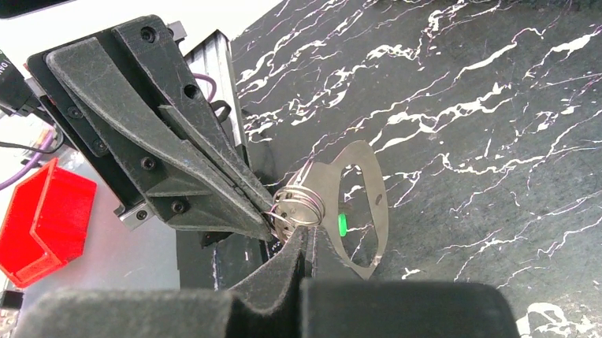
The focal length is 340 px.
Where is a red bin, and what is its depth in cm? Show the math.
Pixel: (40, 240)
Endpoints: (23, 287), (68, 171)
Size in pixels = √((68 − 23)² + (287 − 171)²) = 124 px
True size ≈ 19.7 cm
Distance from the camera = focal length × true size ÷ size in pixels = 340 × 19.7 ÷ 124 = 54.0 cm
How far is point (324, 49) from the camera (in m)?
0.460
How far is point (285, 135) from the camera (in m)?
0.427
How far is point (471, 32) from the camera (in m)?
0.353
